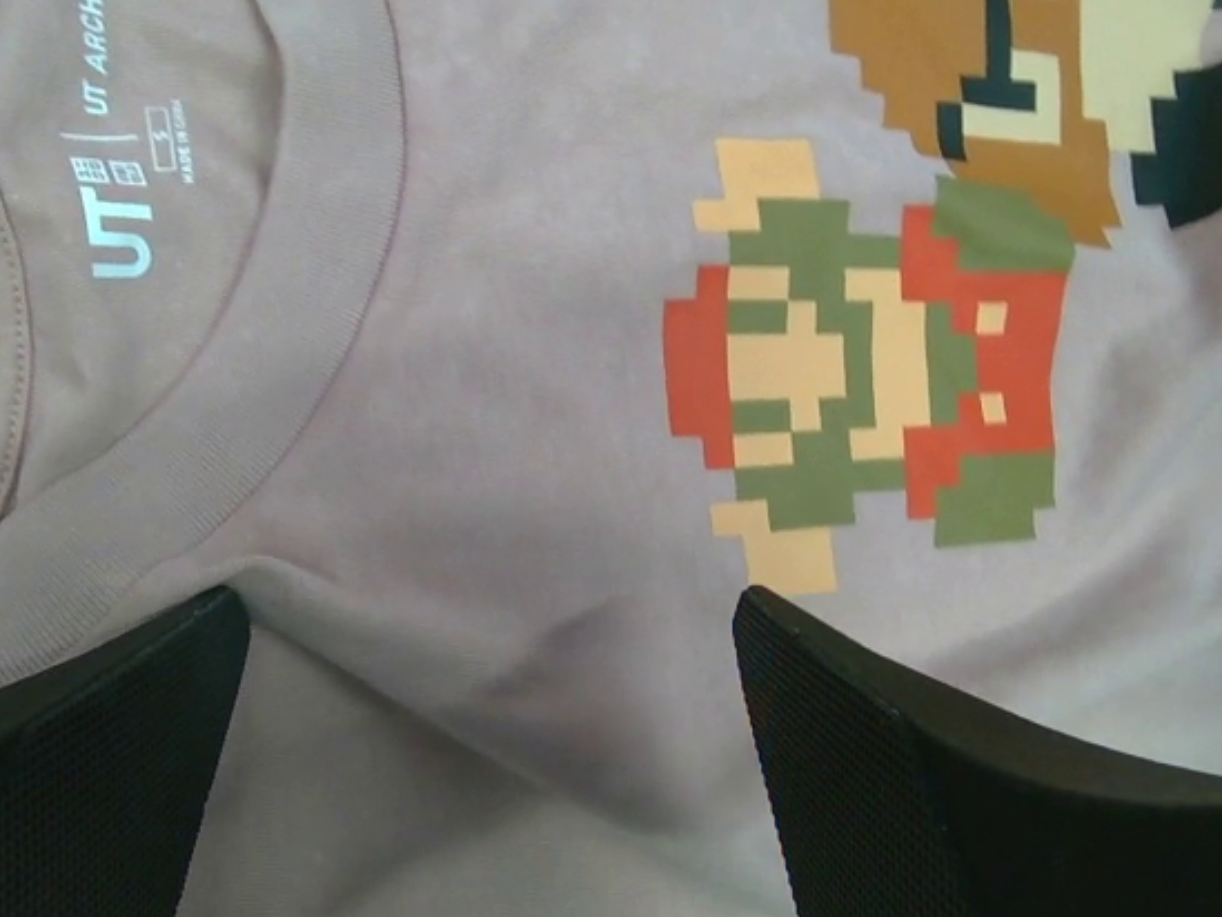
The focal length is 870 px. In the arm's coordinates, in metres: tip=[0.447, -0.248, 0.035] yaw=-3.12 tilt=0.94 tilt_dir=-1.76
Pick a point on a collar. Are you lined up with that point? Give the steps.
Collar: at (319, 288)
Going straight down, the gripper lands at: (467, 602)
Error right in the picture: about -0.027 m
Error up in the picture: about 0.057 m
Picture right, in the arm's axes = (cos(yaw), sin(yaw)) = (cos(-3.12), sin(-3.12)) = (-1.000, -0.022)
Picture up, in the arm's axes = (-sin(yaw), cos(yaw)) = (0.022, -1.000)
Move = error right * picture right + error up * picture up = -0.027 * (-1.000, -0.022) + 0.057 * (0.022, -1.000) = (0.028, -0.056) m
Target = tip + move = (0.447, -0.248) + (0.028, -0.056) = (0.475, -0.304) m
Length of the move = sqrt(0.028^2 + (-0.056)^2) = 0.063 m
Lined up (within 0.02 m)? 0.063 >= 0.02, so no
